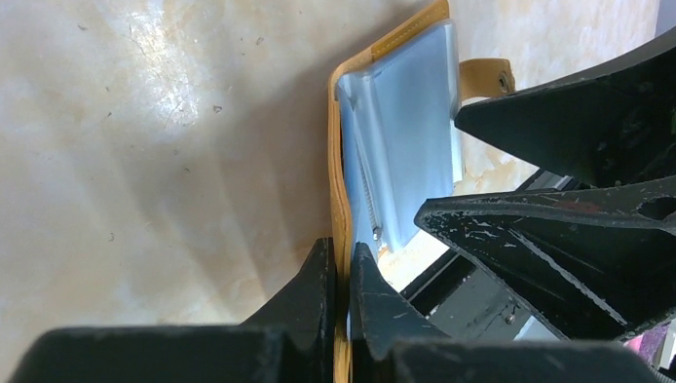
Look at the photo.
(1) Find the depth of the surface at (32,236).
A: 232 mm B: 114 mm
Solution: B
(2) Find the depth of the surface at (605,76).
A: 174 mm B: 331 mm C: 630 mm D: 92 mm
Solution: A
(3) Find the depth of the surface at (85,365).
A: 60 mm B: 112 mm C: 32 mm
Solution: C
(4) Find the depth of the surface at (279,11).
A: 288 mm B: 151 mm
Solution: B
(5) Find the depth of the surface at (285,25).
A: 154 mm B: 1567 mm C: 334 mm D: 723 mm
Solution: A
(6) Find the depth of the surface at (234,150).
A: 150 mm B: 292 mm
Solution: A
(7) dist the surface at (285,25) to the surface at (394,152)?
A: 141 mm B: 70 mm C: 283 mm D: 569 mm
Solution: B
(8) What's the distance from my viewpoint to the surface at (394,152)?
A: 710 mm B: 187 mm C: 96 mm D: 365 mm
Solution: B
